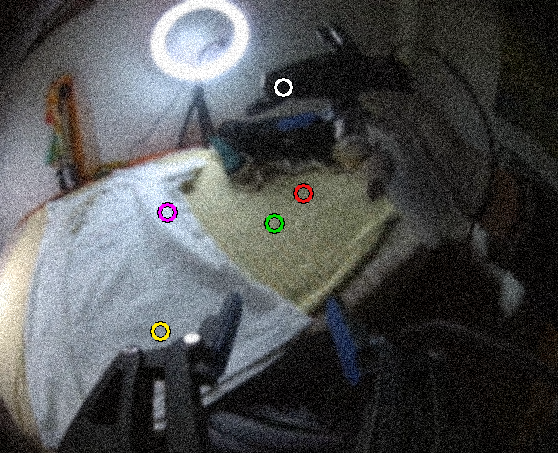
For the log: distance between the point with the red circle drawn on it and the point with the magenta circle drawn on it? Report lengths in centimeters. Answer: roughly 22.0 cm
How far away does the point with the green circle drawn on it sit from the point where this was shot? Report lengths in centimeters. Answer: roughly 28.6 cm
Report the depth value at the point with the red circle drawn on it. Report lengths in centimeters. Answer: roughly 35.5 cm
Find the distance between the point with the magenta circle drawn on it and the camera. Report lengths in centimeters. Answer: roughly 27.7 cm
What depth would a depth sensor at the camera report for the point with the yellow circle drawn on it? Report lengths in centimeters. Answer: roughly 15.5 cm
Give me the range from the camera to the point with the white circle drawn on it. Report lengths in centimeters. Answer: roughly 14.8 cm
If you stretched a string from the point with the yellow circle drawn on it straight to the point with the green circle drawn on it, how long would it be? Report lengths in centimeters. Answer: roughly 19.3 cm
